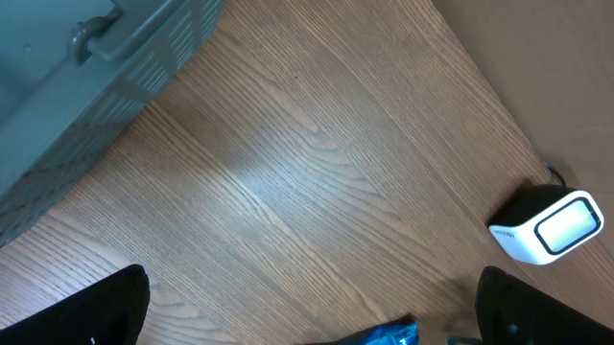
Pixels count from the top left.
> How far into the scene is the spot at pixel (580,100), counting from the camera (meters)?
around 0.410m
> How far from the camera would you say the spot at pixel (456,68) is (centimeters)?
around 47.3cm
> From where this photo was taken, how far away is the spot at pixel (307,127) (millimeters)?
around 417mm
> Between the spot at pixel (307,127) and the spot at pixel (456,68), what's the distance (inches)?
around 10.0in
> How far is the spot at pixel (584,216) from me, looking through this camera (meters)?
around 0.454m
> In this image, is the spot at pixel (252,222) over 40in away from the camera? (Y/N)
N
